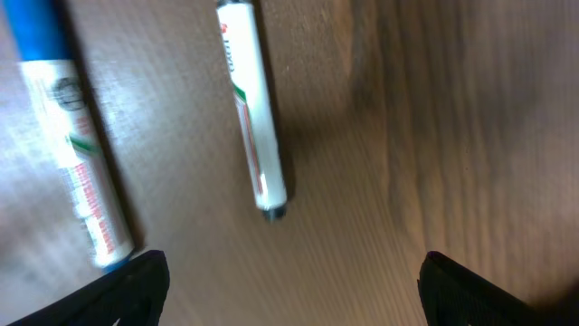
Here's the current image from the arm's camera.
Measured left/right from the fingertips, the whiteboard marker at x=264, y=163 sits 1.2 cm left.
In the camera picture, the jaws need to travel toward the whiteboard marker at x=264, y=163 by going up.
In the pointing direction, the distance still to close between the jaws and the whiteboard marker at x=264, y=163 is 5.4 cm.
